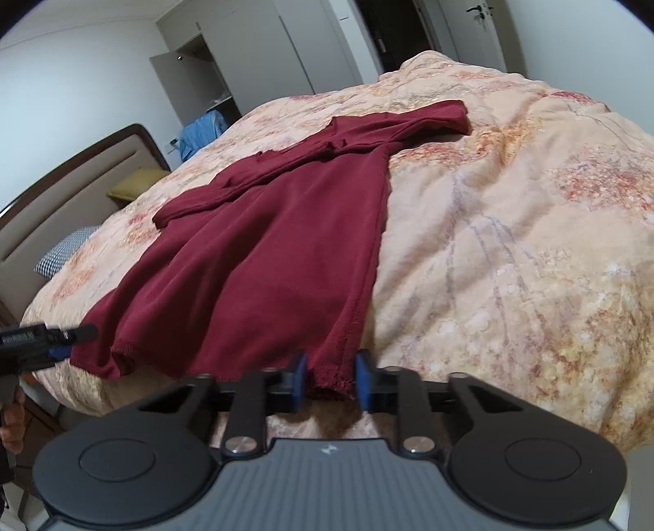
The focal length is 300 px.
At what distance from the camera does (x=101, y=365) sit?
8.96 inches

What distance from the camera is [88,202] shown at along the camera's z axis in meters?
1.433

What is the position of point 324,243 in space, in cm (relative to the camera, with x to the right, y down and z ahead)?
(-0.4, -3.1, 22.4)

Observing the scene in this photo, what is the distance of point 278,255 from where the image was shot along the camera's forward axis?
0.229m

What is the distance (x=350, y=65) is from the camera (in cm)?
232.5

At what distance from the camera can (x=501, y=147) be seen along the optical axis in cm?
25.5

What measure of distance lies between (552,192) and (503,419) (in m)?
0.209

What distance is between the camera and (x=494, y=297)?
13.7 cm

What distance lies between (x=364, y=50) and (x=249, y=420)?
10.206 ft

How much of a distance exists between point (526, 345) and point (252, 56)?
3315 millimetres

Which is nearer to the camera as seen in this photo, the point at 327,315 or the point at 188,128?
the point at 327,315

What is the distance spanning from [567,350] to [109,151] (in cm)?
248.4

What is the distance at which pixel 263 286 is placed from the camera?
21.1 centimetres

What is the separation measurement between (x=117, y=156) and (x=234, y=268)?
2.263 metres

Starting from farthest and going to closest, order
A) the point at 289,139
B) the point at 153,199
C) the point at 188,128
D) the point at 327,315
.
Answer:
the point at 188,128, the point at 153,199, the point at 289,139, the point at 327,315

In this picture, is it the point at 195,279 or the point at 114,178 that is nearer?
the point at 195,279

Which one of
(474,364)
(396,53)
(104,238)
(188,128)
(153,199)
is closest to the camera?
(474,364)

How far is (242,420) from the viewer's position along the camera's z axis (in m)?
0.066

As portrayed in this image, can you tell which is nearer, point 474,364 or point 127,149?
point 474,364

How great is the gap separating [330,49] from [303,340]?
3.050m

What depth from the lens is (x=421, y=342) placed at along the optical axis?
148mm

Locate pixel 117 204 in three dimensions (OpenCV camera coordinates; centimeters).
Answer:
(-143.7, -54.2, 163.2)

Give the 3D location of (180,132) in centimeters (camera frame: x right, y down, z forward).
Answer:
(-152.4, -154.4, 252.9)
